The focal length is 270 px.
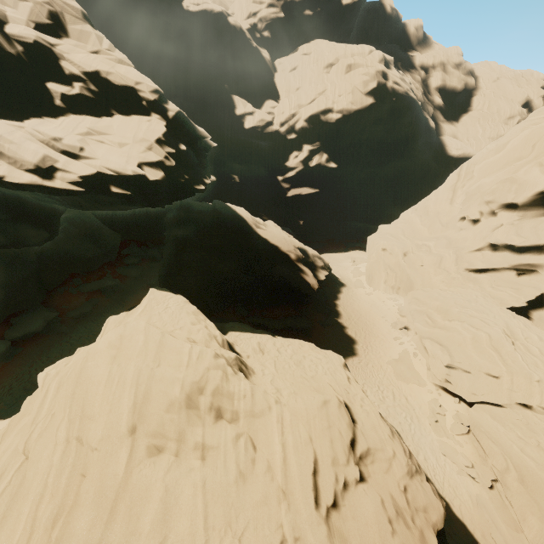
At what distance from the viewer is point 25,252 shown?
22453mm

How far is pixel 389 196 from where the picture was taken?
66.0 meters

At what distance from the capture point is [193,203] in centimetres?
3259

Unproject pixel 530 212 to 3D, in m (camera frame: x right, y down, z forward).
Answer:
(23.05, -5.34, 24.22)

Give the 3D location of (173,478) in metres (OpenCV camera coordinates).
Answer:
(-2.86, 6.03, 7.93)

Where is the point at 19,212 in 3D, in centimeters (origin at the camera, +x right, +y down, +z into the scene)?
(-1779, -417, 1920)

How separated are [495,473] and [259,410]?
16.2 m

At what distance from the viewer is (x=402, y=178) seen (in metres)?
66.2

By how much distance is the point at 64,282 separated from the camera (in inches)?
1067

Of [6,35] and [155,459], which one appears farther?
[6,35]

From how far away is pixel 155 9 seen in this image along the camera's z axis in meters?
52.9

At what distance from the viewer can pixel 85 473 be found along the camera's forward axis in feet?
27.1

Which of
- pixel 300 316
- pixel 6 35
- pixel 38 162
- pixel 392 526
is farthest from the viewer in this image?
pixel 300 316

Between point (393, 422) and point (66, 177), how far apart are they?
25.0 metres

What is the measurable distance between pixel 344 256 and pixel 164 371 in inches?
2138

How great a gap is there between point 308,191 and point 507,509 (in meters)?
54.1

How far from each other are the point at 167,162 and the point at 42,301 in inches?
720

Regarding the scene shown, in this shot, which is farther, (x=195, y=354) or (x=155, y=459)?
(x=195, y=354)

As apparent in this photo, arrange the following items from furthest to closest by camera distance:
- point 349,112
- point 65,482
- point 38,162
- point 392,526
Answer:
point 349,112 > point 38,162 > point 392,526 > point 65,482

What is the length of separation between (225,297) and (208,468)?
2008 centimetres

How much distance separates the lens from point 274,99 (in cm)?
5869

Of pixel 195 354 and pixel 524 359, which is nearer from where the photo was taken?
pixel 195 354

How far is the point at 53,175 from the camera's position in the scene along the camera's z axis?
13867mm
